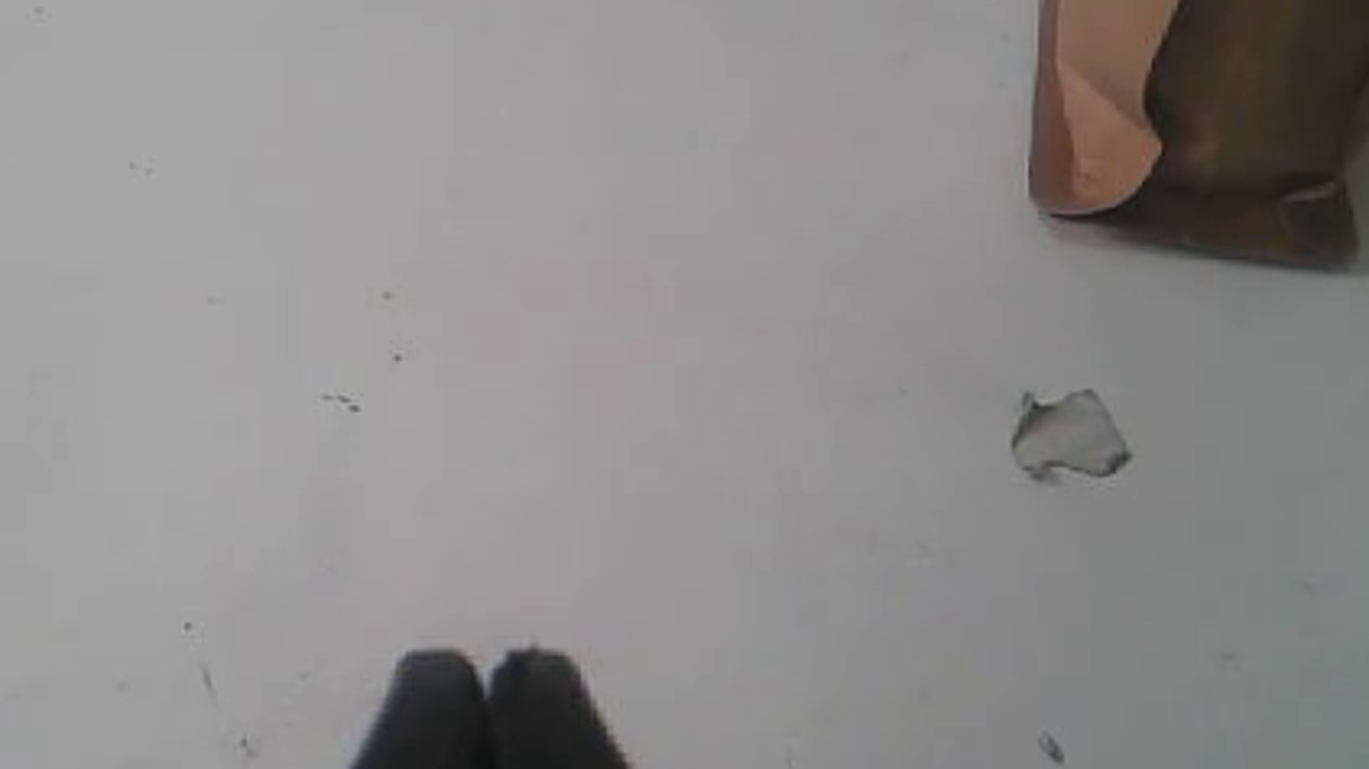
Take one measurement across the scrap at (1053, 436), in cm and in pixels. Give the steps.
Actual size ≈ 2.0 cm
Edges: (1009, 439), (1120, 433)
Apparent size = √((1120 - 1009)² + (439 - 433)²) = 111 px
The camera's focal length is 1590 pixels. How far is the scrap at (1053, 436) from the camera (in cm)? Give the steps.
Distance = focal length × actual size / apparent size = 1590 × 2.0 / 111 = 28.6 cm
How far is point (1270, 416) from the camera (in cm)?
29.8
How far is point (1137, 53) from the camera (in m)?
0.31
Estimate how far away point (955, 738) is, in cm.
25.3
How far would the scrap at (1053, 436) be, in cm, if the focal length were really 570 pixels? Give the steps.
Distance = focal length × actual size / apparent size = 570 × 2.0 / 111 = 10.3 cm
